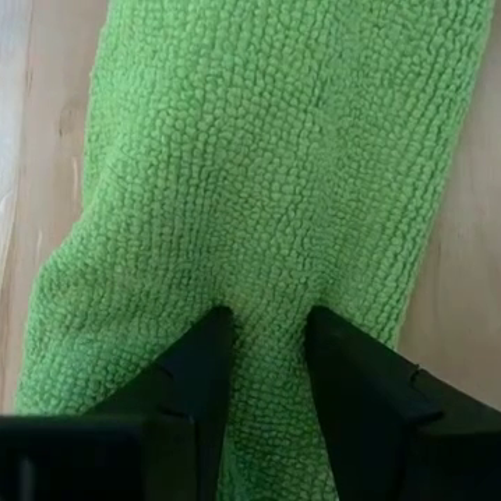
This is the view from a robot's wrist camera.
In centimetres, what is the displacement from the camera's optical center to the long folded strip? Use the axes x right, y down, z forward.
Answer: 0.8, -2.5, 9.8
